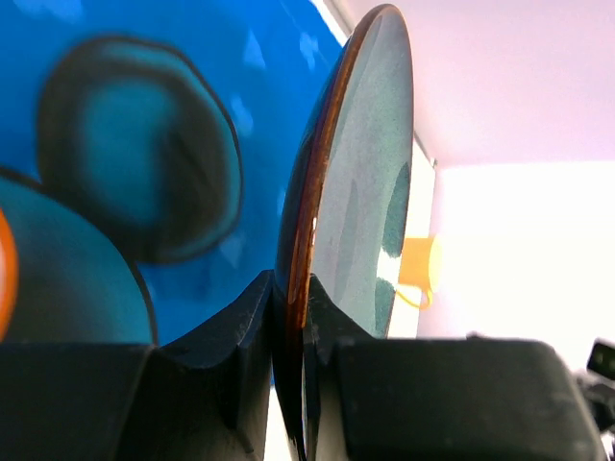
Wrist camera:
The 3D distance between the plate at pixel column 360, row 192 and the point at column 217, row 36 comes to 18.3 centimeters.
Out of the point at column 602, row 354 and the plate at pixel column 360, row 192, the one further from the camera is the point at column 602, row 354.
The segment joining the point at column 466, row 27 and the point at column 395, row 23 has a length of 39.0 centimeters.
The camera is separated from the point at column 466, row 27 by 47.2 centimeters.
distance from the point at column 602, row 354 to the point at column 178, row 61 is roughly 53.7 centimeters
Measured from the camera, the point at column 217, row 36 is 29.3 centimeters away.
